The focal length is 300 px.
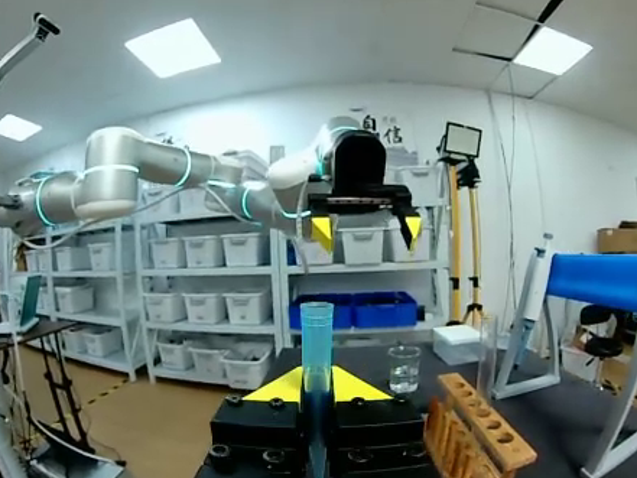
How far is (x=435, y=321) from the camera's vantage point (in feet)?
6.413

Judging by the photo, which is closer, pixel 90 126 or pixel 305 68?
pixel 305 68

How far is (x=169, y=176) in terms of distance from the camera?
2.164 feet

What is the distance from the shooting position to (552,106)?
2437 mm

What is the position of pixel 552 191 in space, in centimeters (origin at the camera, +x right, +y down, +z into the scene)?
(237.1, -53.0, 240.7)

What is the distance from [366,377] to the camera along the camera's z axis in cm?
63.0

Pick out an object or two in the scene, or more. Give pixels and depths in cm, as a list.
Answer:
- pipette (527, 306): 40.3 cm

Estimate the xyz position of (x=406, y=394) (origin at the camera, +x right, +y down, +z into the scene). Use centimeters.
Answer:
(17.3, 30.2, 52.2)

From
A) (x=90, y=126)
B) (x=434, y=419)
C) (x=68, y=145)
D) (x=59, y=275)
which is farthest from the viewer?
(x=68, y=145)

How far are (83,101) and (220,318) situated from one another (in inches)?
103.27

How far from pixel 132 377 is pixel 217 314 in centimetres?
106.1

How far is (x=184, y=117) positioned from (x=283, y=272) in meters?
2.008

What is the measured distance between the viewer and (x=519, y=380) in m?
0.485

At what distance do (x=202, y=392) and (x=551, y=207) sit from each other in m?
3.586

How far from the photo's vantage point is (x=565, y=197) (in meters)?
2.389

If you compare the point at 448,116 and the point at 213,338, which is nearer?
the point at 213,338

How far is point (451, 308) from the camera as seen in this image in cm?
184.9

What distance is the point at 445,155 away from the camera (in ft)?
5.789
